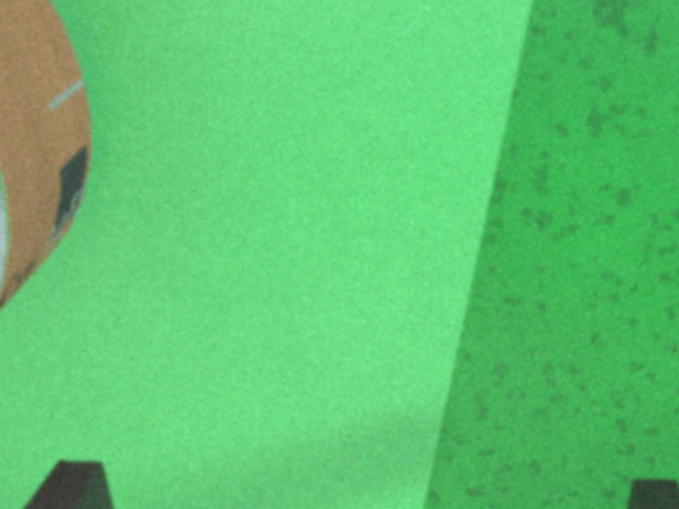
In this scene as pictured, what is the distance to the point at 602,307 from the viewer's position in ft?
0.469

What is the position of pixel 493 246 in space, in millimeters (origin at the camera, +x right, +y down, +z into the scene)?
(27, -1, 140)

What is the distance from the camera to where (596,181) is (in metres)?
0.130

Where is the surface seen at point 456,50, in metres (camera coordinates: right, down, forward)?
(0.018, -0.031, 0.120)

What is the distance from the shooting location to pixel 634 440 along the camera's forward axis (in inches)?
6.24

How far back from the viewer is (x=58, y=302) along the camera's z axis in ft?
0.522

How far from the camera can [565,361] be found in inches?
5.93

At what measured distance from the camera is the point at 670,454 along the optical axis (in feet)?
0.522

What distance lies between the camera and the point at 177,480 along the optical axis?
18.1 centimetres

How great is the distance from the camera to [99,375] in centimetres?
16.8

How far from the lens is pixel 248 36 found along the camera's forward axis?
0.125 metres
